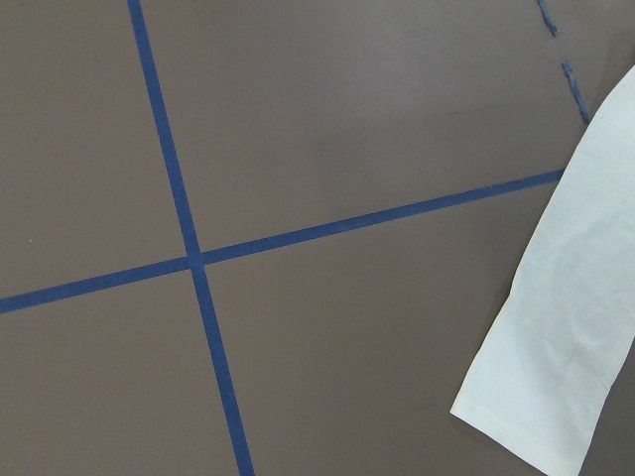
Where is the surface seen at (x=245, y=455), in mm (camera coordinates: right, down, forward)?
(-52, 153, 329)

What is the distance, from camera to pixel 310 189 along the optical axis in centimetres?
38.1

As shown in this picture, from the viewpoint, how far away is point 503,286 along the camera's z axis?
403 mm

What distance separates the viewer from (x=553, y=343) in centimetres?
39.4

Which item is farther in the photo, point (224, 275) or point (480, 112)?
point (480, 112)

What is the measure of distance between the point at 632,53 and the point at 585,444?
409 mm

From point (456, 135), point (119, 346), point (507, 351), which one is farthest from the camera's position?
point (456, 135)

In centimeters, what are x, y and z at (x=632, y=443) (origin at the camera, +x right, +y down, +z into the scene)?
(27.1, 17.5, 39.4)

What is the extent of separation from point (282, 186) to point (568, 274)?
26.4 centimetres

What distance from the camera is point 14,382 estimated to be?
0.306 m

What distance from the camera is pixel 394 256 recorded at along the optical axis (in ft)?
1.266

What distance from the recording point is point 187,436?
1.058 ft

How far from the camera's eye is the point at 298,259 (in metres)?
0.367

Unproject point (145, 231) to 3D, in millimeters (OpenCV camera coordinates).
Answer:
(-129, -7, 345)

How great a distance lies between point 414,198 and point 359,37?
6.22 inches

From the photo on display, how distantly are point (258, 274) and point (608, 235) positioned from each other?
32.2cm

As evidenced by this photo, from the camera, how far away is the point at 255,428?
1.096ft

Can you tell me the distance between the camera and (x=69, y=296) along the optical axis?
1.064 ft

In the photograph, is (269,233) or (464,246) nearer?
(269,233)

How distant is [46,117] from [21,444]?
231mm

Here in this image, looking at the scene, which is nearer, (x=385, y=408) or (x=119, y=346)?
(x=119, y=346)

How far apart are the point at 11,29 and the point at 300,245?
0.914ft

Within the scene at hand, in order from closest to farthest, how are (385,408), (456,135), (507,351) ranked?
1. (385,408)
2. (507,351)
3. (456,135)
